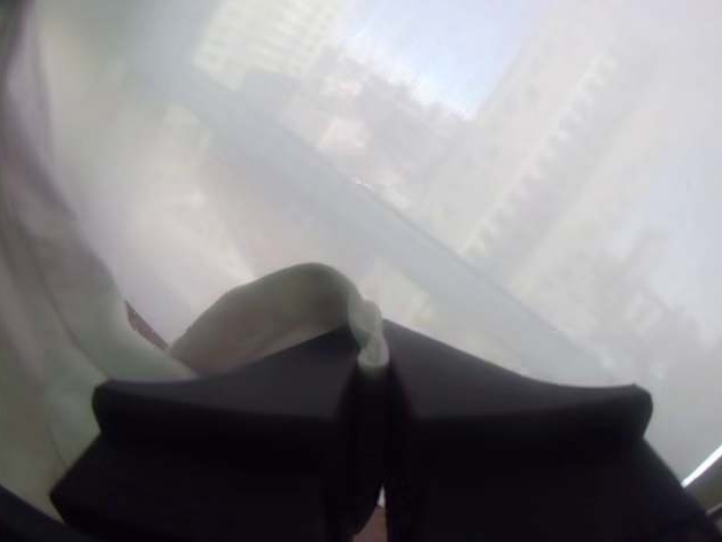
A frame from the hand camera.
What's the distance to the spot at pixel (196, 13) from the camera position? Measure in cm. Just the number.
50.1
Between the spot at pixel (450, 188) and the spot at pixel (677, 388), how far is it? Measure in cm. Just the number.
47.3
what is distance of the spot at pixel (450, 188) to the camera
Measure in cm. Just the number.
46.9
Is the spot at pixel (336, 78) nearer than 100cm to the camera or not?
yes
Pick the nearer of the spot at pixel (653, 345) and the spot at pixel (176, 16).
spot at pixel (653, 345)
